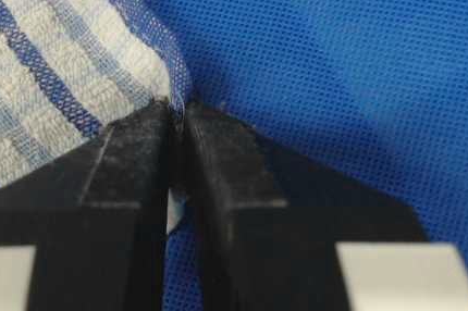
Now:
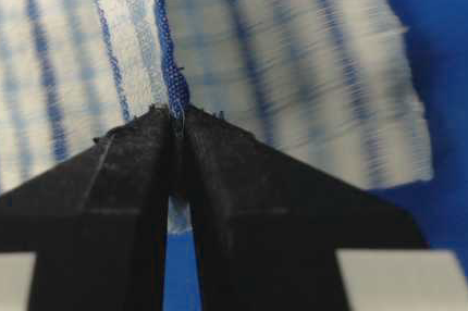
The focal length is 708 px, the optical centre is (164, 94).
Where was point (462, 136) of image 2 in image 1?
out of view
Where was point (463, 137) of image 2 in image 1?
out of view
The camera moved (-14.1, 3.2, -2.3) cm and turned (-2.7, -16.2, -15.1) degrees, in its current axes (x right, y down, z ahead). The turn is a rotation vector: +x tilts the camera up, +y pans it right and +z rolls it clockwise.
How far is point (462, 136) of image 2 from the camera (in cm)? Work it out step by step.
Match in image 1: out of view, so can't triangulate
Estimated depth ~ 20.4 cm
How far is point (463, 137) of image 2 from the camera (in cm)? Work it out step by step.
Match in image 1: out of view, so can't triangulate
Estimated depth ~ 20.4 cm
